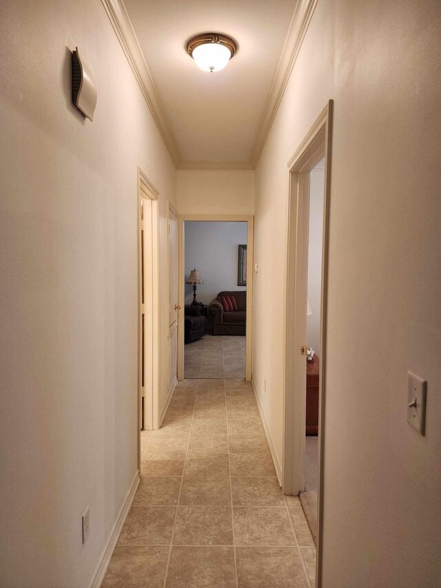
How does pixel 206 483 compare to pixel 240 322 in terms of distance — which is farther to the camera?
pixel 240 322

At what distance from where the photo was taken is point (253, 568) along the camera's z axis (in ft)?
6.12

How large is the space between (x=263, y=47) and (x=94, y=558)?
2.74 metres

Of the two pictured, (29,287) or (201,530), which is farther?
(201,530)

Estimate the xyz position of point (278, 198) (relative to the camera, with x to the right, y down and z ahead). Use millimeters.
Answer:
(417, -680, 2750)

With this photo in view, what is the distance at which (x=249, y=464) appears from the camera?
285 cm

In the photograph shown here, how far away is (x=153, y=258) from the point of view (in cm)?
329

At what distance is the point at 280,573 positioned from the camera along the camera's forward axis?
72.2 inches

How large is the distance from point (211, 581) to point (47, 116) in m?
2.03

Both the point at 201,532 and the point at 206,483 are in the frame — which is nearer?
the point at 201,532

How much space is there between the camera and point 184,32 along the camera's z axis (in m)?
2.07

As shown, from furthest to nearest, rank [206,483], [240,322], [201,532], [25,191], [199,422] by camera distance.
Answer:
[240,322], [199,422], [206,483], [201,532], [25,191]

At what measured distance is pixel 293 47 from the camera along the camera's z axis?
6.87 ft

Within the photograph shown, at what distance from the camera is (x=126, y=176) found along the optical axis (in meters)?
2.21

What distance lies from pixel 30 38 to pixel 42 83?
11 cm

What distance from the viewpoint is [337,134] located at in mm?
1369

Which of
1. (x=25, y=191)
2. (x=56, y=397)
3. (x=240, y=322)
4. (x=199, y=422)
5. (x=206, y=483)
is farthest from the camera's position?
(x=240, y=322)

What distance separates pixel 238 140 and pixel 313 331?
216 cm

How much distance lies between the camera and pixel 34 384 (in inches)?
44.2

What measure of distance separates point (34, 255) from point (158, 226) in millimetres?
2257

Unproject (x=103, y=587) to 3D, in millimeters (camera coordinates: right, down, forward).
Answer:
(-529, 1323, 1732)

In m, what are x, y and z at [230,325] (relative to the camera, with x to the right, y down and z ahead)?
(0.21, 0.67, 8.09)

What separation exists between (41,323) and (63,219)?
382 millimetres
